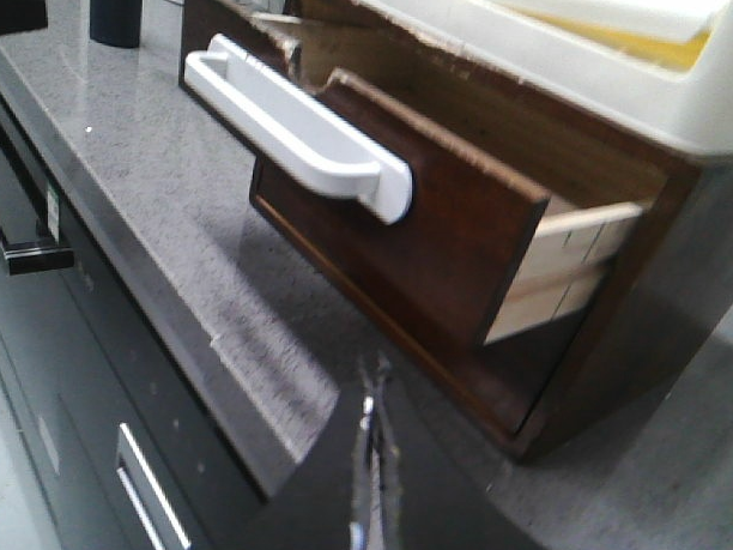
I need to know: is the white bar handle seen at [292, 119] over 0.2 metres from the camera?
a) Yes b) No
a
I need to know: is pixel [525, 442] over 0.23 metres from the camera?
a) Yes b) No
a
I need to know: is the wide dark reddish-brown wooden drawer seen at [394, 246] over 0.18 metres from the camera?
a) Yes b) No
a
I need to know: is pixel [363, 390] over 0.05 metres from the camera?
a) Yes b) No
a
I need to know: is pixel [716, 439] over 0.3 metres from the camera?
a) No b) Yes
b
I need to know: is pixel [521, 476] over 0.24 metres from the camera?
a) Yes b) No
a
